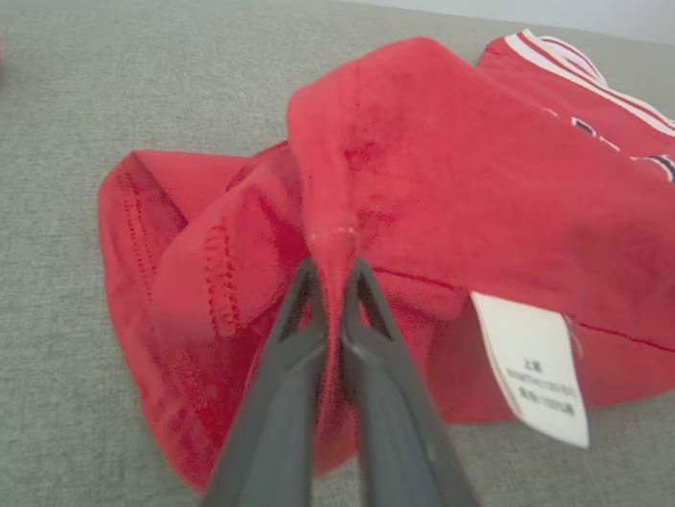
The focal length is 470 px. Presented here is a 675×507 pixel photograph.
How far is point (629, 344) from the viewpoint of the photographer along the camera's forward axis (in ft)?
0.55

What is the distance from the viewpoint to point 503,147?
144mm

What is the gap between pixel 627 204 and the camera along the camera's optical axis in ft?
0.49

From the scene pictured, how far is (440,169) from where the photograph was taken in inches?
5.37

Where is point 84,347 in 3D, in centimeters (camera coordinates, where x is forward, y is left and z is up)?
(13.9, 7.8, -2.9)

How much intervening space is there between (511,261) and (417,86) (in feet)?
0.19

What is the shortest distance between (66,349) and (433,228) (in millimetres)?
116

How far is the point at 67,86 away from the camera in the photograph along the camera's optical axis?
0.21 meters

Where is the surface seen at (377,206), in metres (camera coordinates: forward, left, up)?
(0.128, -0.011, 0.013)

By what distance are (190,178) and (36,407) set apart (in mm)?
87

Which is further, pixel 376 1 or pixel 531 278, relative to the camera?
pixel 376 1

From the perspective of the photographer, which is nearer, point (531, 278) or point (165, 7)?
point (531, 278)

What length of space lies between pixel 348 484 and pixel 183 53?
0.23m

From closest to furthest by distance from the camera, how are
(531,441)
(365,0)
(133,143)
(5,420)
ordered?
1. (5,420)
2. (531,441)
3. (133,143)
4. (365,0)

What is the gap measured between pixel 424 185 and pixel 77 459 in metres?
0.12

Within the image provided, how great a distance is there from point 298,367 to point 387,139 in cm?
7.9

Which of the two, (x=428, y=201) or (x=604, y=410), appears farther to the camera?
(x=604, y=410)

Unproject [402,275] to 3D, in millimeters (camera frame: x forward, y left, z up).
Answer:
(127, -18, -6)

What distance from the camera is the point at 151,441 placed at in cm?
13.0

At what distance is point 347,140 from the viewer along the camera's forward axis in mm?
122

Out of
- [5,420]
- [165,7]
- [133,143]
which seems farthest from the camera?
[165,7]

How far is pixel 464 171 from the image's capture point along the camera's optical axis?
139 millimetres

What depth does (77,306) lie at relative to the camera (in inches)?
5.75
